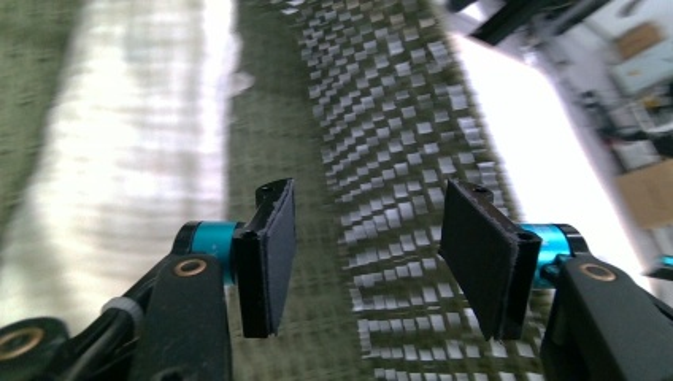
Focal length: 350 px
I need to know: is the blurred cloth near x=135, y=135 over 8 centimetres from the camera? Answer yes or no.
yes
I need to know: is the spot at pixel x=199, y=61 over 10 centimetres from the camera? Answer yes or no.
yes
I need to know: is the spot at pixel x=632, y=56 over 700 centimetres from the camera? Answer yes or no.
no
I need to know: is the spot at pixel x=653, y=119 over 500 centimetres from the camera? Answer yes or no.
no
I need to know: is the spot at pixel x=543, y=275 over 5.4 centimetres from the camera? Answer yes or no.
yes
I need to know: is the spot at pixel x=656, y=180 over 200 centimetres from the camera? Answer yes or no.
yes
